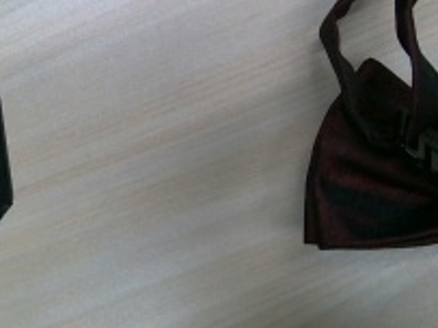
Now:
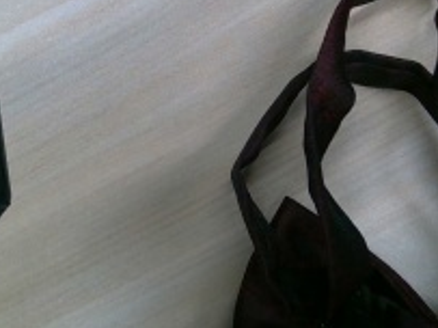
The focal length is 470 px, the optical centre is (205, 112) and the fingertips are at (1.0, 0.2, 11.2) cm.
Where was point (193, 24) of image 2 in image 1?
out of view
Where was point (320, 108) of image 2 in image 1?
out of view
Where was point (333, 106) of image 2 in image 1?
out of view
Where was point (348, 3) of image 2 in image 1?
out of view
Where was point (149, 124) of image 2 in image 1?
out of view
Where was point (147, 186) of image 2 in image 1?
[240, 40]
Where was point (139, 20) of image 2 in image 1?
out of view
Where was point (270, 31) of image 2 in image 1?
out of view
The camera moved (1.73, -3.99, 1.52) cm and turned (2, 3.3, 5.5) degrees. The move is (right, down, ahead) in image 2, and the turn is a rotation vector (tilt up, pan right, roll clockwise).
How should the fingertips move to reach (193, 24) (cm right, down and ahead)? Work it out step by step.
Same point in image 1: out of view, so can't triangulate
Depth: about 14.0 cm
Right of the camera = (x - centre x) * depth / focal length = (193 - 205) * 14.0 / 470 = -0.4 cm
Down from the camera = (y - centre y) * depth / focal length = (24 - 112) * 14.0 / 470 = -2.6 cm
Offset = (right, down, depth) - fingertips = (-0.4, -2.6, 14.0) - (1.0, 0.2, 11.2) = (-1.4, -2.8, 2.8) cm
Between the fingers? no
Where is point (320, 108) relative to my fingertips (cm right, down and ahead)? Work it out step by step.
Same point in image 1: out of view, so can't triangulate
Depth: about 11.1 cm
Right of the camera = (x - centre x) * depth / focal length = (320 - 205) * 11.1 / 470 = 2.7 cm
Down from the camera = (y - centre y) * depth / focal length = (108 - 112) * 11.1 / 470 = -0.1 cm
Offset = (right, down, depth) - fingertips = (2.7, -0.1, 11.1) - (1.0, 0.2, 11.2) = (1.7, -0.3, -0.1) cm
Between the fingers? yes
